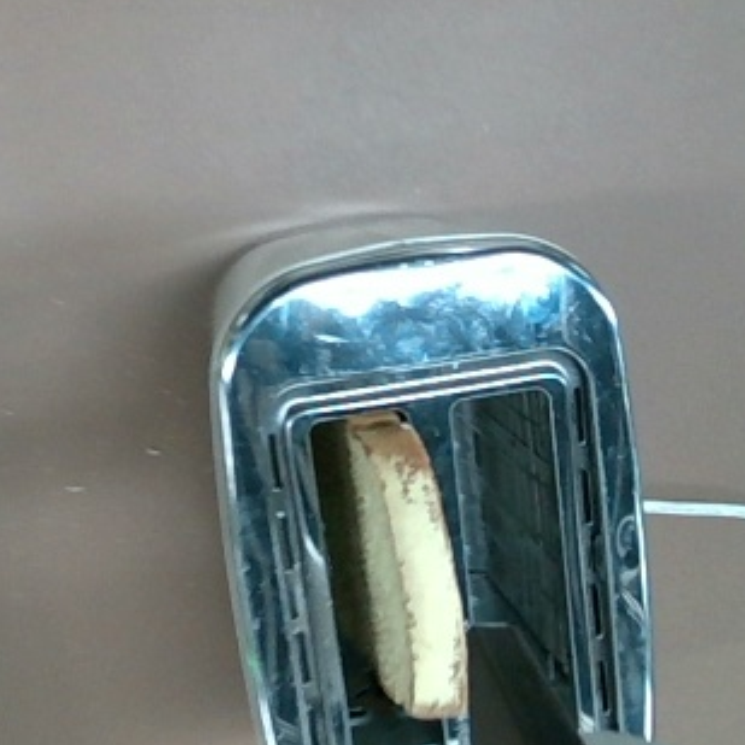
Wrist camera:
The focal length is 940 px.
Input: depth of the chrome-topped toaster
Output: 332 millimeters.
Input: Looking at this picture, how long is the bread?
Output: 111 millimeters.
